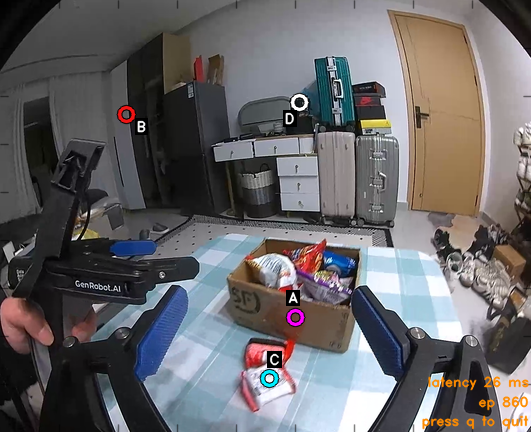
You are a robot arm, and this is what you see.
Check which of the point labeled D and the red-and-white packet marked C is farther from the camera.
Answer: The point labeled D is more distant.
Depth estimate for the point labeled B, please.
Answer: 2.193 m or so.
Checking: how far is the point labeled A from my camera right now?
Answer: 0.268 m or so.
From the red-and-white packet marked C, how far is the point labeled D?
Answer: Roughly 1.793 m in a straight line.
